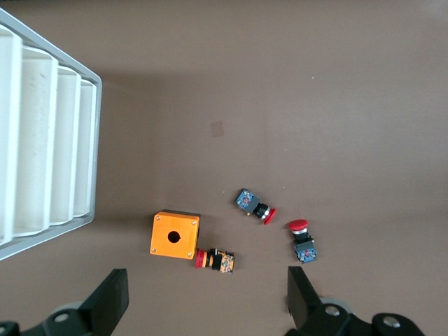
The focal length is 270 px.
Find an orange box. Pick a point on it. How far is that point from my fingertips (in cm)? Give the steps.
Where the fingertips would meet: pixel (209, 273), depth ≈ 16.4 cm
Orange box: pixel (175, 229), depth ≈ 48.0 cm
Ahead = object depth - fingertip depth = 48.0 - 16.4 = 31.6 cm
Right of the fingertips ≈ -8.0 cm
Down from the fingertips ≈ 4.1 cm
Straight-line distance = √(ahead² + right² + down²) = √(31.6² + (-8.0)² + 4.1²) = 32.9 cm
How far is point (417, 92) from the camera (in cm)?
53.7
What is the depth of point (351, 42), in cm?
53.3
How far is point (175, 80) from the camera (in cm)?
53.3
